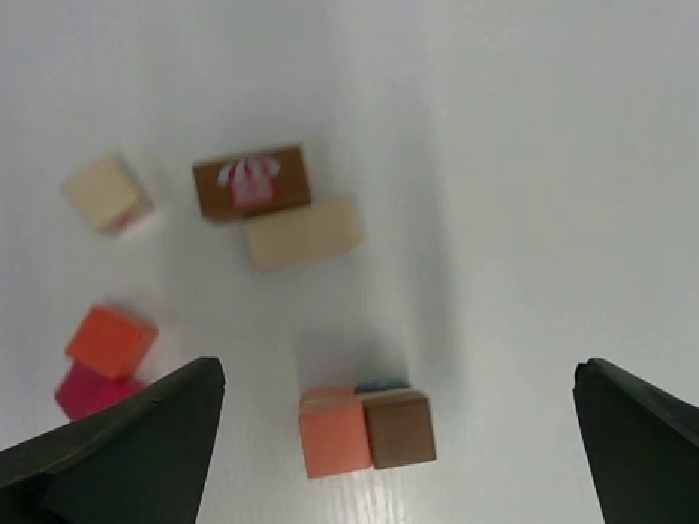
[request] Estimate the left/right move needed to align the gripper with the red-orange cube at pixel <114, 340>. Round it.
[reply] 15 centimetres to the left
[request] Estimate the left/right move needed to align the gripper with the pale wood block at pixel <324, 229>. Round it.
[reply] 4 centimetres to the left
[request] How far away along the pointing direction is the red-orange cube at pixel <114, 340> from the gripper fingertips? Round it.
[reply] 10 centimetres
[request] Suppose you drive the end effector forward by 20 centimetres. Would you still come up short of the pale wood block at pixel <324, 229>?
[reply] no
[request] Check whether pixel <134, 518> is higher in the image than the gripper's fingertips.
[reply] no
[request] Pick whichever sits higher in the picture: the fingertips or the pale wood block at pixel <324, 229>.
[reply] the pale wood block at pixel <324, 229>
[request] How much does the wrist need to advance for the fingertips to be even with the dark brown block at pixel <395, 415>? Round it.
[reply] 5 centimetres
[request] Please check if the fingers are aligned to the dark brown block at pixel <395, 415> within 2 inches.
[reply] no
